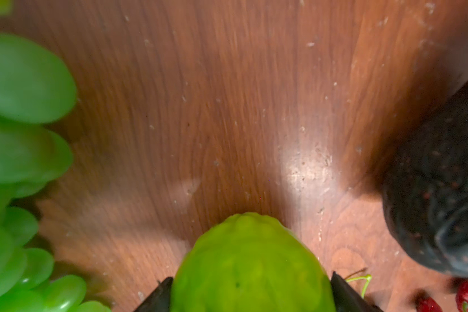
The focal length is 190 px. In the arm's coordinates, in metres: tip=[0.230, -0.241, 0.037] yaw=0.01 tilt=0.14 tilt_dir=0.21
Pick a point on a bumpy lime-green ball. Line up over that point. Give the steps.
Bumpy lime-green ball: at (251, 288)
Where the gripper would land: (245, 242)
Offset right in the picture ≈ -0.003 m
Offset up in the picture ≈ 0.027 m, ignoring height (the point only appears below the landing spot because of the viewpoint)
Picture right, in the arm's axes = (cos(yaw), sin(yaw)) = (cos(0.01), sin(0.01)) = (1.000, 0.010)
Picture up, in the arm's axes = (-sin(yaw), cos(yaw)) = (-0.010, 1.000)
Move = offset right × picture right + offset up × picture up = -0.003 × (1.000, 0.010) + 0.027 × (-0.010, 1.000) = (-0.003, 0.027) m
Goal = tip + move = (0.230, -0.241) + (-0.003, 0.027) = (0.227, -0.214) m
Length of the move = √((-0.003)² + 0.027²) = 0.027 m
Lined up already (within 0.02 m)? 0.027 ≥ 0.02, so no
